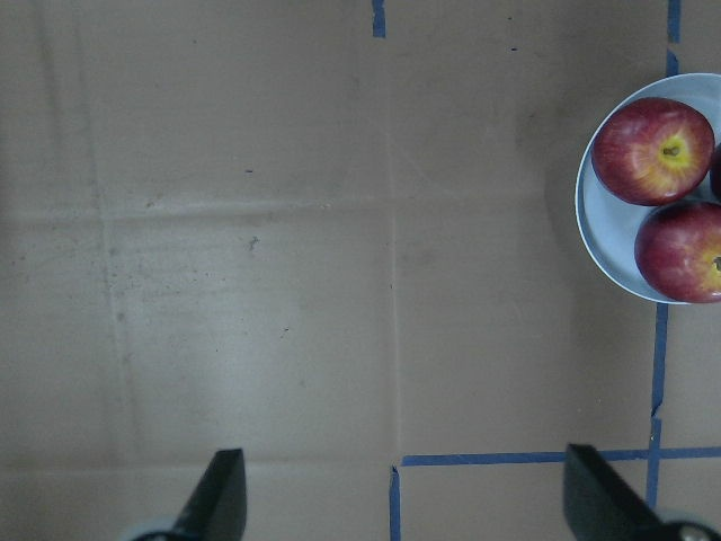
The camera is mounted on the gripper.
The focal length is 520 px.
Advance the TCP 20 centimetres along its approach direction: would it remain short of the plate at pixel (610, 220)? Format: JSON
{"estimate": true}
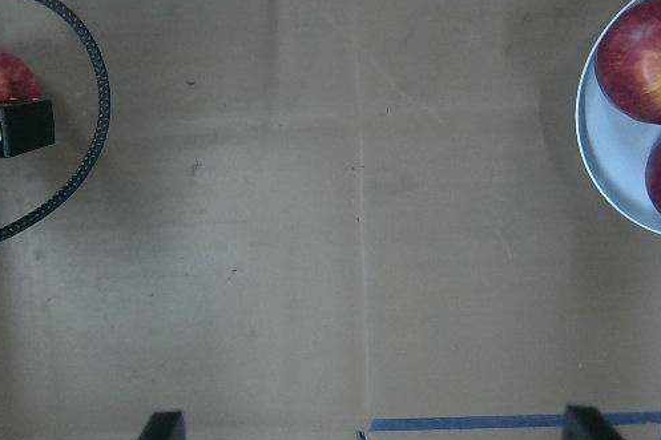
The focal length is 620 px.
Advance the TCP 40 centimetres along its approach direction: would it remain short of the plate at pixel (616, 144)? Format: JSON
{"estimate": false}
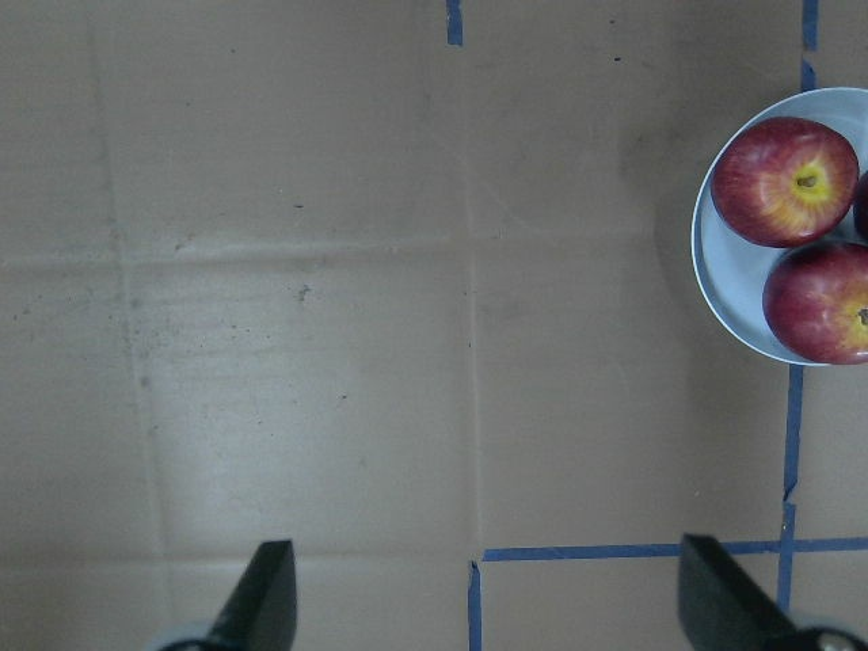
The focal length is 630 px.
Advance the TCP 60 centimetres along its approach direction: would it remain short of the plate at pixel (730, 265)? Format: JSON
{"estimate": false}
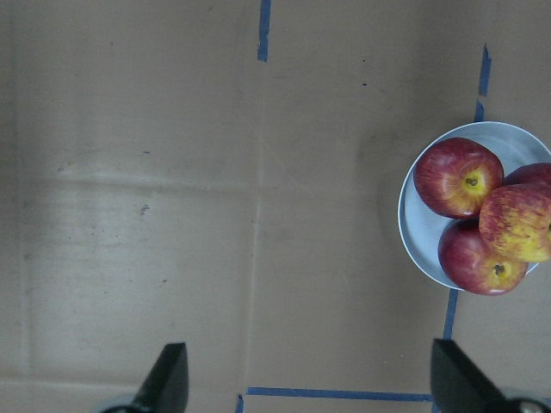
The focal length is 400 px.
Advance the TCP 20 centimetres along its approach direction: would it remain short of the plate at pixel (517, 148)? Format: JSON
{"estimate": true}
